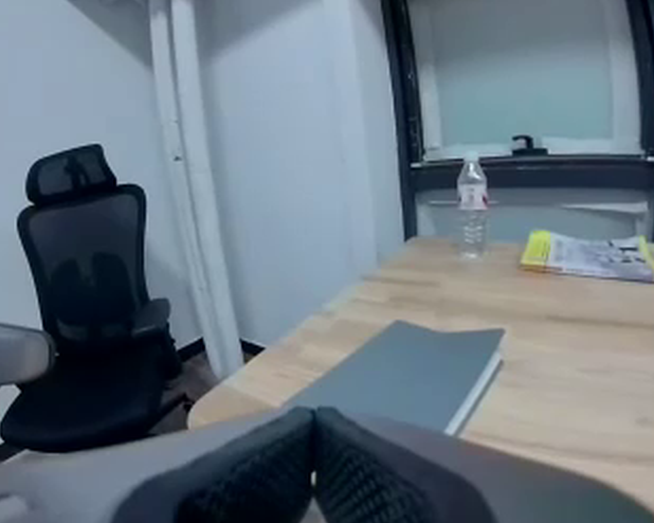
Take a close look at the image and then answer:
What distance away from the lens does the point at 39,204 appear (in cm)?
93.9

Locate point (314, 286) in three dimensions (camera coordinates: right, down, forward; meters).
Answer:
(-0.052, 0.105, 1.318)

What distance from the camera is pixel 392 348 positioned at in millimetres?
370

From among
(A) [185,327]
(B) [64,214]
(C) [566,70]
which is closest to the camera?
(C) [566,70]

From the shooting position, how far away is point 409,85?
3.605ft

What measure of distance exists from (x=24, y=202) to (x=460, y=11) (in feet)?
6.196

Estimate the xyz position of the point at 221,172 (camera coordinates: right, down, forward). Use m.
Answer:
(-0.500, -0.421, 1.438)

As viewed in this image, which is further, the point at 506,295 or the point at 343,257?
the point at 343,257

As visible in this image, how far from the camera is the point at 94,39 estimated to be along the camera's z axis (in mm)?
1125

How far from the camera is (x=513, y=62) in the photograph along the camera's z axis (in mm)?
922

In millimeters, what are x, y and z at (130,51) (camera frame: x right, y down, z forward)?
(-994, -1062, 1282)

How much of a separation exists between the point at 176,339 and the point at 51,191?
1.071m

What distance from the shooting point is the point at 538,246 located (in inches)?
24.99

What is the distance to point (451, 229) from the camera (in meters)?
1.241

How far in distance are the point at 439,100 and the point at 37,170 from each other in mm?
1531

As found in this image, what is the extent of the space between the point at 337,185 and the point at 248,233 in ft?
1.804

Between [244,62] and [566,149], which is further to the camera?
[244,62]

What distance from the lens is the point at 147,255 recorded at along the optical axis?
1539mm

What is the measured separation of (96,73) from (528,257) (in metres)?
1.834

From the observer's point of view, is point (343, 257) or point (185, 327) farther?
point (185, 327)

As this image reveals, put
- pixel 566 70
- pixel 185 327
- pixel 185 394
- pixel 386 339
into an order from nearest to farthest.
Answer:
pixel 386 339
pixel 566 70
pixel 185 394
pixel 185 327

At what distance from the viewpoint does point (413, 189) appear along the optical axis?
1226 millimetres

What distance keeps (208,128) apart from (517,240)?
56.05 inches
